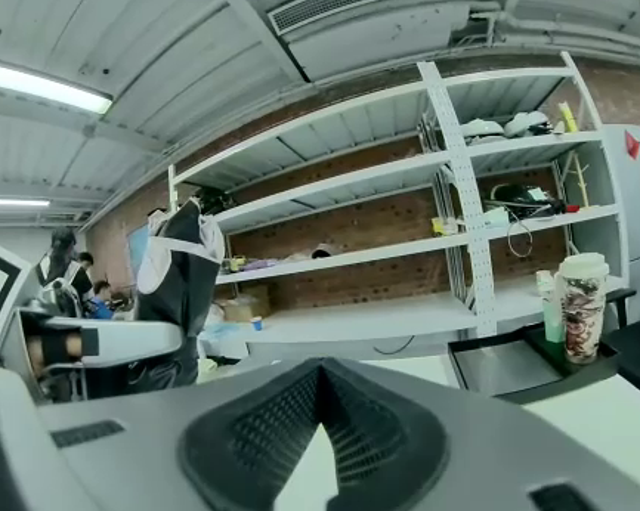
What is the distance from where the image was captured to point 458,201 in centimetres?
149.3

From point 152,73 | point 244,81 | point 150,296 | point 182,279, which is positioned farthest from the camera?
point 244,81

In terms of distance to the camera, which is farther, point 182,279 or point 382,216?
point 382,216

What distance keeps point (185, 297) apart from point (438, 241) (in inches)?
43.33

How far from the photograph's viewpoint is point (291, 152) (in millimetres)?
1610

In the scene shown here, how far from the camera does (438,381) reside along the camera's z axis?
15.51 inches

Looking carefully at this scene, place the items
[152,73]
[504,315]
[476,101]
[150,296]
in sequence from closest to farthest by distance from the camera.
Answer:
[150,296]
[504,315]
[476,101]
[152,73]

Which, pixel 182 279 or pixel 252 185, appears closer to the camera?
pixel 182 279

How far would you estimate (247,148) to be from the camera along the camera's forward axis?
4.450 feet

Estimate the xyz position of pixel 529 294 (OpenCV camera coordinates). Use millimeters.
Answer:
(1198, 230, 981)

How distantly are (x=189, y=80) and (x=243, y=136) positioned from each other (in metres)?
0.776

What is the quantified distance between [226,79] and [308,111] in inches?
35.09

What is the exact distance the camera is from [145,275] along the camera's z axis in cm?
14.4

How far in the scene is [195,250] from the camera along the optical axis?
0.172 meters

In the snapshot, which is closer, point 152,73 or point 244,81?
point 152,73

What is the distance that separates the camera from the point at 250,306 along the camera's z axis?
5.610 ft

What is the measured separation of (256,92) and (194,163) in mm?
1093

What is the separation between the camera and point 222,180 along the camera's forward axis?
6.097 feet

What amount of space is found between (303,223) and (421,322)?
4.079ft

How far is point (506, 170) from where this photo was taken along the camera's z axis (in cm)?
131.9

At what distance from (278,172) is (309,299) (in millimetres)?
1170

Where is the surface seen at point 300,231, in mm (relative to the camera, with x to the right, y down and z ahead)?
(-169, -214, 1944)

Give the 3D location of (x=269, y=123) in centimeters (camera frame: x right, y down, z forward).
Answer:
(-50.5, -131.2, 200.2)
